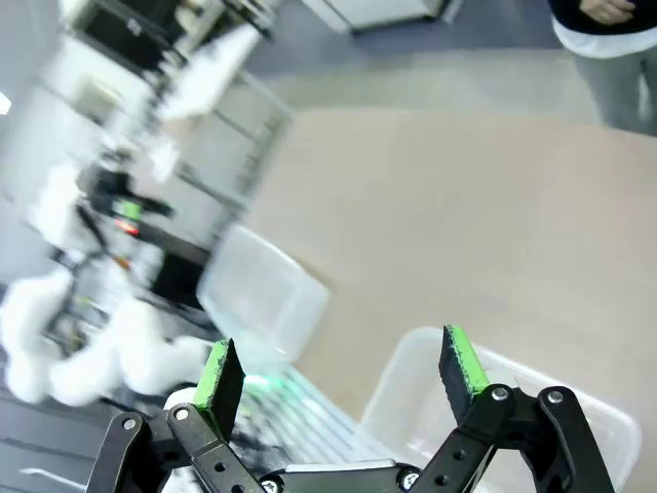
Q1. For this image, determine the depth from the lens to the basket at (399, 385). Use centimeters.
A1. approx. 47.2 centimeters

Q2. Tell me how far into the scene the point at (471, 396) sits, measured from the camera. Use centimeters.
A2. approx. 10.0 centimeters

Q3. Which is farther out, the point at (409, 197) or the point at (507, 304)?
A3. the point at (409, 197)

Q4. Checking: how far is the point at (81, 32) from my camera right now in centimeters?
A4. approx. 341.7 centimeters

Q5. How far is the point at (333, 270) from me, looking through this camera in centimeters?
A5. approx. 74.6 centimeters

